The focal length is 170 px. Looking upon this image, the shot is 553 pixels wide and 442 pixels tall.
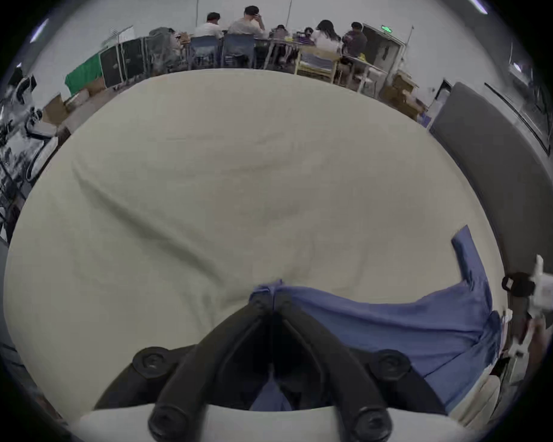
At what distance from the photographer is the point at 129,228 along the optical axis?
0.162m

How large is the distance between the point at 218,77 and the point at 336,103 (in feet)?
1.635

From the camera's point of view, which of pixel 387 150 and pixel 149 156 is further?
pixel 387 150

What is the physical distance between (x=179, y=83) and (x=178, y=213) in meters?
0.696

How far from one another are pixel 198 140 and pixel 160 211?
154 mm

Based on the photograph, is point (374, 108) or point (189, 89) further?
point (374, 108)

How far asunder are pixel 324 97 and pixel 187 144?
1.746 feet

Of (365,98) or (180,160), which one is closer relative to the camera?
(180,160)

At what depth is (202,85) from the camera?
456 mm

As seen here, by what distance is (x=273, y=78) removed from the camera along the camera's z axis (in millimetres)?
584

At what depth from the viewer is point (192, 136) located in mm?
268

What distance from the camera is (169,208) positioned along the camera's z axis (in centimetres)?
18.6

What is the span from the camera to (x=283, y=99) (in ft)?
1.374

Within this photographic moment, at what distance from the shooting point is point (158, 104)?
0.355m

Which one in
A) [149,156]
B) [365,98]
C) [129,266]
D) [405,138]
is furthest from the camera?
[365,98]

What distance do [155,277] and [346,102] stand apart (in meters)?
0.765

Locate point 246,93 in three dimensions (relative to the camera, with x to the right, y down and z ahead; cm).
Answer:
(-8.9, -39.0, 42.1)

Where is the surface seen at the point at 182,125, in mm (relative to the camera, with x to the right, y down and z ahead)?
(-196, -199, 286)

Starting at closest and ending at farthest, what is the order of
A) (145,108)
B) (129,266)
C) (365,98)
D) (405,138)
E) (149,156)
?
(129,266) < (149,156) < (145,108) < (405,138) < (365,98)

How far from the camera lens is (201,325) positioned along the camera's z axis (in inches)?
5.18

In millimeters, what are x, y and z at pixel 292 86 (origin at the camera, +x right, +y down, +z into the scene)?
(67, -530, 535)

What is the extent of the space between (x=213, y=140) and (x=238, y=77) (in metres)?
0.550

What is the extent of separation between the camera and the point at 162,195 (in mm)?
194
